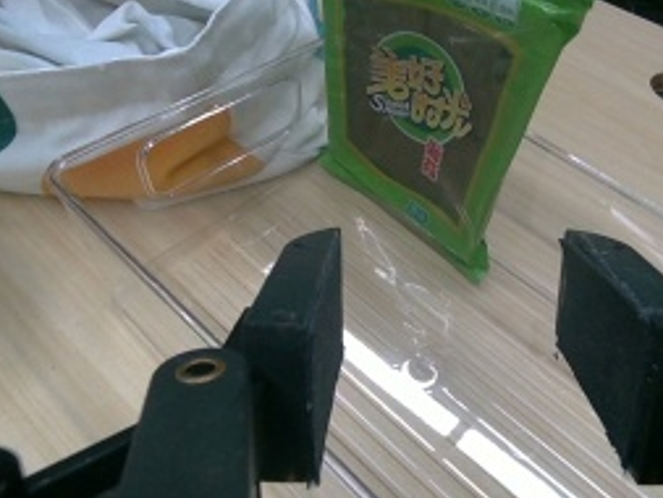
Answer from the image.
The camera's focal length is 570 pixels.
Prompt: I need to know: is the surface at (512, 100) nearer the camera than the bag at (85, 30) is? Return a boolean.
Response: True

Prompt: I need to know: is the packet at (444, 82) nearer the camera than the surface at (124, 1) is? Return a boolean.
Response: True

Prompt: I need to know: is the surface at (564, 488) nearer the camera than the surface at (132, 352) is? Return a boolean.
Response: True

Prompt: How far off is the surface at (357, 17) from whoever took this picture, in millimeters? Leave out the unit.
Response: 235

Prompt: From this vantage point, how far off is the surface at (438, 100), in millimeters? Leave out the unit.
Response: 230

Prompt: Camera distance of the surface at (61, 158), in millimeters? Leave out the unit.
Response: 255

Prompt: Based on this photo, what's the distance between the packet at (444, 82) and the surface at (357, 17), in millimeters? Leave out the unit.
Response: 47

